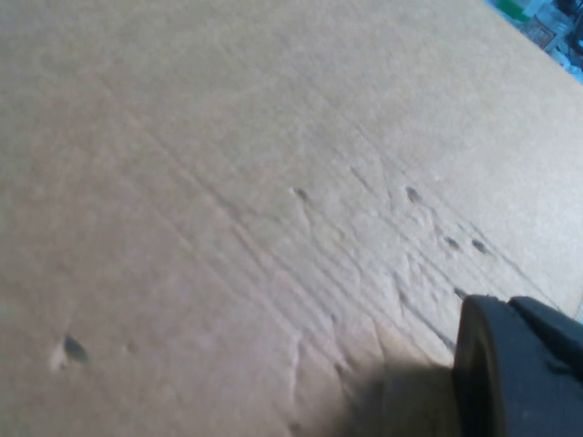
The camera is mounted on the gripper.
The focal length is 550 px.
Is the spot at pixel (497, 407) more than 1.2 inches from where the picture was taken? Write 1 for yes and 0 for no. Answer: 1
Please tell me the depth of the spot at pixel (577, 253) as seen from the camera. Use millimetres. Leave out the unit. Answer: 171
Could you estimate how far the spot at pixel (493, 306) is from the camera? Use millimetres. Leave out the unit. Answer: 113
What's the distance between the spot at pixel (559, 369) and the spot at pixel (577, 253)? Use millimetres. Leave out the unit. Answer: 99
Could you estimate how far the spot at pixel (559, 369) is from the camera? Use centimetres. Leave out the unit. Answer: 8.5
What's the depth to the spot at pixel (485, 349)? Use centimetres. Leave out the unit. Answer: 9.3
